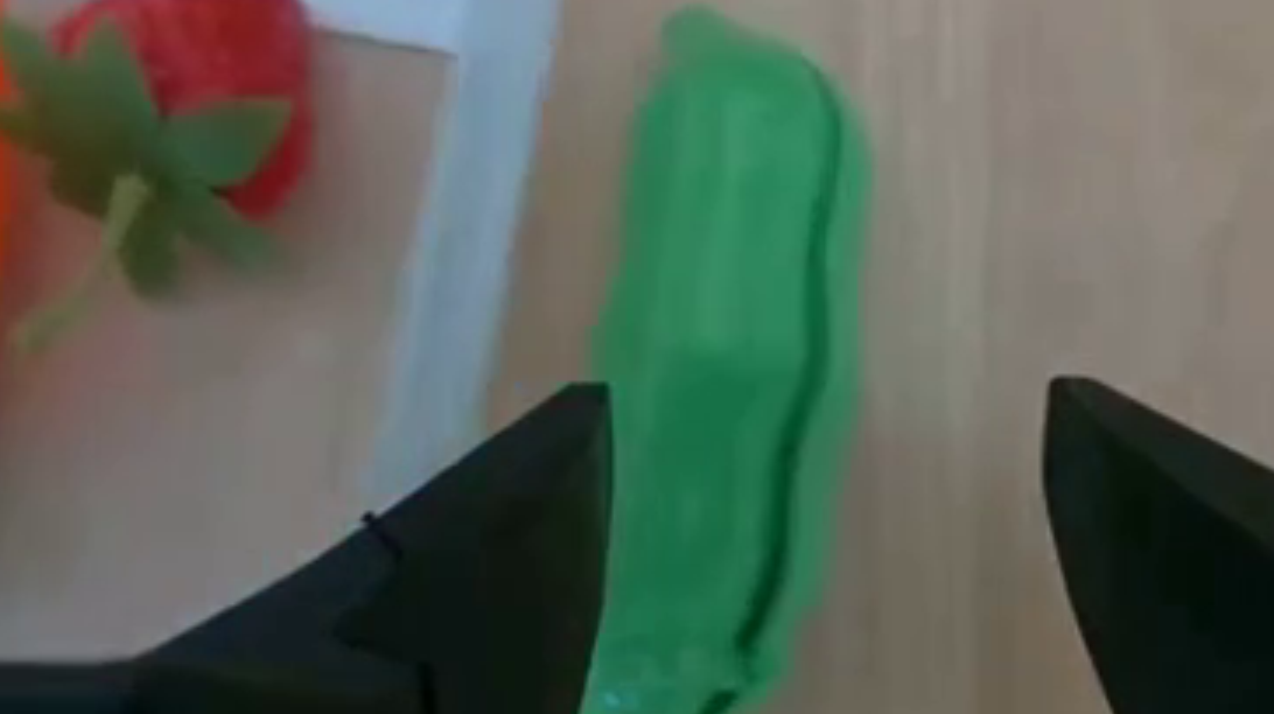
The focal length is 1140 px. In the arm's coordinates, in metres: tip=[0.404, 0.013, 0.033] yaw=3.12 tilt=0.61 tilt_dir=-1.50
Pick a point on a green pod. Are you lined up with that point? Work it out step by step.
Green pod: at (729, 316)
Spot straight below the gripper: (823, 433)
Offset right in the picture ≈ -0.010 m
Offset up in the picture ≈ 0.012 m
Picture right, in the arm's axes = (cos(yaw), sin(yaw)) = (cos(3.12), sin(3.12)) = (-1.000, 0.022)
Picture up, in the arm's axes = (-sin(yaw), cos(yaw)) = (-0.022, -1.000)
Move = offset right × picture right + offset up × picture up = -0.010 × (-1.000, 0.022) + 0.012 × (-0.022, -1.000) = (0.010, -0.012) m
New position = tip + move = (0.404, 0.013) + (0.010, -0.012) = (0.414, 0.001) m
Distance to move = √(0.010² + (-0.012)²) = 0.016 m
Lined up (within 0.02 m)? 0.016 < 0.02, so yes
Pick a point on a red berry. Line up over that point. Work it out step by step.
Red berry: at (215, 33)
Spot straight below the gripper: (823, 433)
Offset right in the picture ≈ -0.071 m
Offset up in the picture ≈ 0.046 m
Picture right, in the arm's axes = (cos(yaw), sin(yaw)) = (cos(3.12), sin(3.12)) = (-1.000, 0.022)
Picture up, in the arm's axes = (-sin(yaw), cos(yaw)) = (-0.022, -1.000)
Move = offset right × picture right + offset up × picture up = -0.071 × (-1.000, 0.022) + 0.046 × (-0.022, -1.000) = (0.070, -0.048) m
New position = tip + move = (0.404, 0.013) + (0.070, -0.048) = (0.474, -0.035) m
Distance to move = √(0.070² + (-0.048)²) = 0.085 m
Already lined up (within 0.02 m)? 0.085 ≥ 0.02, so no
